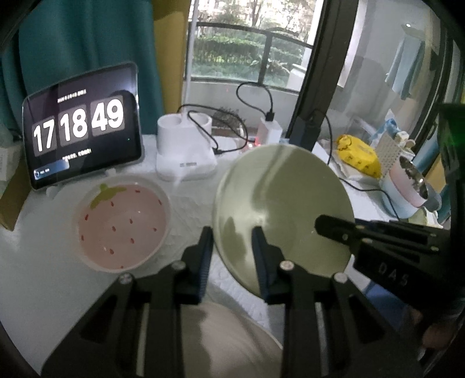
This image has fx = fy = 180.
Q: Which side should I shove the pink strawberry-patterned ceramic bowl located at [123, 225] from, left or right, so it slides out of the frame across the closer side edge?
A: Right
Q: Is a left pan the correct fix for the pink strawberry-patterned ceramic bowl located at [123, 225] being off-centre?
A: Yes
